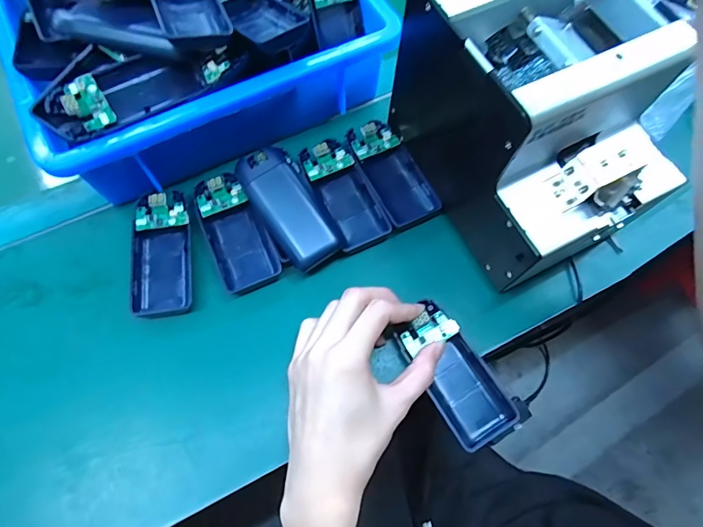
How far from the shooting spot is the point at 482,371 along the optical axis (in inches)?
11.99

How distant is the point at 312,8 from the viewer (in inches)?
13.71

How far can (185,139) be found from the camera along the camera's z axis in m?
0.368

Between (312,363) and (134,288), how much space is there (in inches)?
6.17

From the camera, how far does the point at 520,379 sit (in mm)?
1059

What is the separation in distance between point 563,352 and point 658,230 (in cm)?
85.2

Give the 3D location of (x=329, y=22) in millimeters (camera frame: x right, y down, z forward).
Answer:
(-19, -204, 362)

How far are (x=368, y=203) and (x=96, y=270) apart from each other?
0.226m

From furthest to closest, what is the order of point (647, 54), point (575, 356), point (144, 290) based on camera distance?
point (575, 356) > point (144, 290) > point (647, 54)

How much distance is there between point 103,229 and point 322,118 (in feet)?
0.696

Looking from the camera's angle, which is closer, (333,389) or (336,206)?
(333,389)

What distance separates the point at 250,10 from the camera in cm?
33.8

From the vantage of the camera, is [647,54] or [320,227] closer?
[647,54]

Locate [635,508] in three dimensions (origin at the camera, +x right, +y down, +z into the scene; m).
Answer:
(0.618, 0.534, 0.930)

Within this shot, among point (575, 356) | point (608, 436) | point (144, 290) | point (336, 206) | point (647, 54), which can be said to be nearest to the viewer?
point (647, 54)

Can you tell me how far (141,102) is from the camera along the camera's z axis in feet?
1.027

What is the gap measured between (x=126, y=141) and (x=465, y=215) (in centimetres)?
25.8

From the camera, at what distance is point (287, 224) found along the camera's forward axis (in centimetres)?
33.2

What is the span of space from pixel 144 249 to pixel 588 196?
1.057 feet

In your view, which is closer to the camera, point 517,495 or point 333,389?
point 333,389

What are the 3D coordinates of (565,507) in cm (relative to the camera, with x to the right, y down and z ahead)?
(19.7, 22.5, 39.3)

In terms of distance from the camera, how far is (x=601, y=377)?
1.063 meters

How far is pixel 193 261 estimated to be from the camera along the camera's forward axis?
0.338 metres
